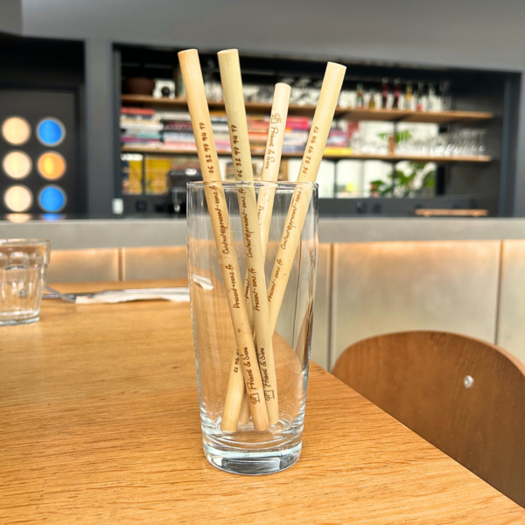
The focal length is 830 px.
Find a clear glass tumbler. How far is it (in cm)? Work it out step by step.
Location: (221, 329)
Opposite edges: (253, 473), (255, 182)
Apparent span = sqrt((255 - 253)^2 + (473 - 182)^2) = 291 px
Actual span: about 16.2 cm
Distance from the camera = focal length * actual span / apparent span = 830 * 16.2 / 291 = 46.2 cm
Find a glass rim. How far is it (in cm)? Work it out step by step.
Location: (255, 182)
Opposite edges: (186, 182), (318, 184)
Apparent span = sqrt((318 - 186)^2 + (184 - 182)^2) = 132 px
Actual span: about 7.0 cm
Distance from the camera = focal length * actual span / apparent span = 830 * 7.0 / 132 = 44.0 cm
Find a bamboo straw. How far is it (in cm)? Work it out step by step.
Location: (226, 254)
Opposite edges: (192, 49), (255, 427)
Apparent span = sqrt((255 - 192)^2 + (427 - 49)^2) = 383 px
Actual span: about 21.0 cm
Distance from the camera = focal length * actual span / apparent span = 830 * 21.0 / 383 = 45.5 cm
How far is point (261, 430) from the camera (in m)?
0.463
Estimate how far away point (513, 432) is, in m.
0.660
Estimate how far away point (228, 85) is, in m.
0.433
